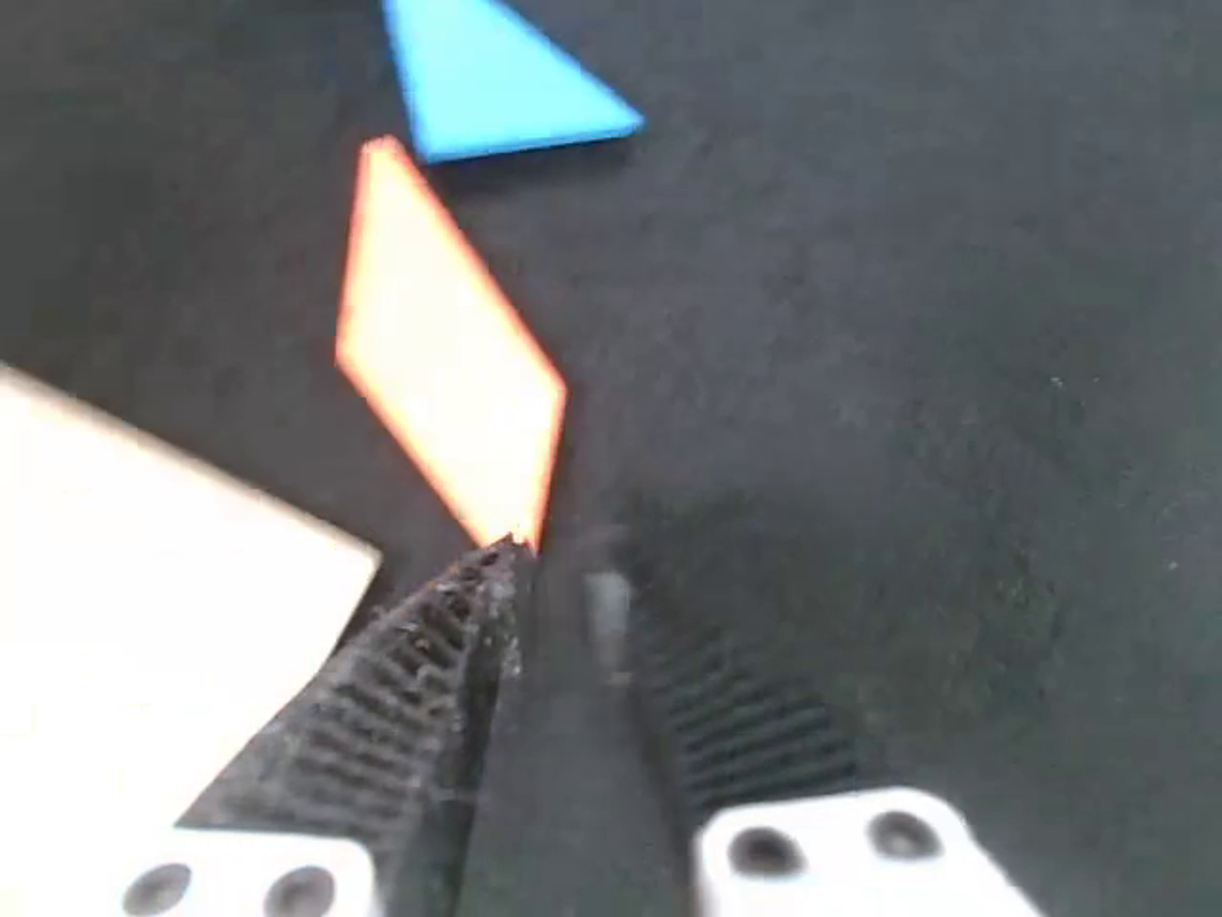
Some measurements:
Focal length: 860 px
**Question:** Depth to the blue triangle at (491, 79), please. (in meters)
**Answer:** 0.141 meters

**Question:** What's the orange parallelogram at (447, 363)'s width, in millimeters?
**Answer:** 30 millimeters

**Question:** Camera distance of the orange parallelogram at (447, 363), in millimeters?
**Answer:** 149 millimeters

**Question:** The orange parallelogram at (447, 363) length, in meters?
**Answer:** 0.060 meters

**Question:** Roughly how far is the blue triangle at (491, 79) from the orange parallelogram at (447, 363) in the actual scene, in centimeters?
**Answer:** 4.7 centimeters

